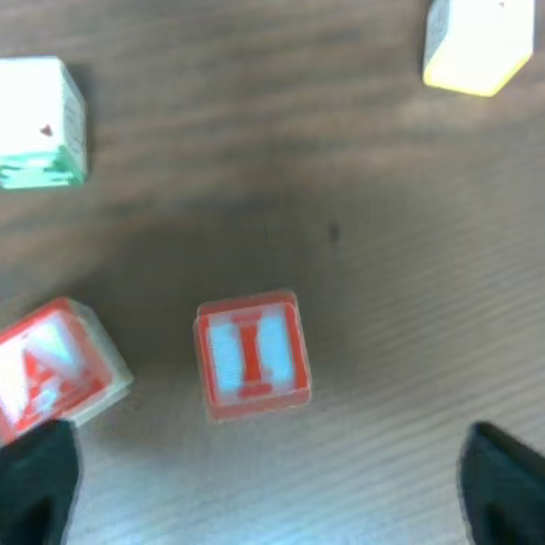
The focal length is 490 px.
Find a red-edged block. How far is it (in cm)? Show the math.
Position in the image: (256, 380)
Endpoints: (243, 298), (261, 410)
Size in the image = √((261 - 243)² + (410 - 298)²) = 113 px
True size ≈ 3.2 cm
Depth = focal length × true size / size in the image = 490 × 3.2 / 113 = 13.9 cm
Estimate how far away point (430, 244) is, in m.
0.185
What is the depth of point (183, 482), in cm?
16.0
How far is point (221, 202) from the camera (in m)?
0.180
